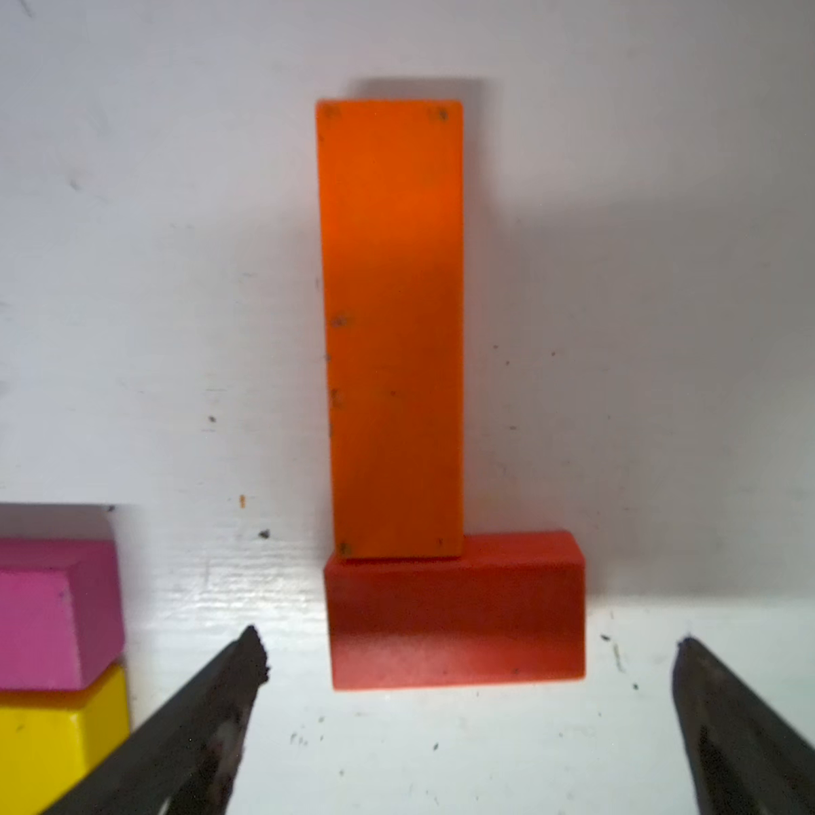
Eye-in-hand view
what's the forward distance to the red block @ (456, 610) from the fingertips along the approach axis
13 mm

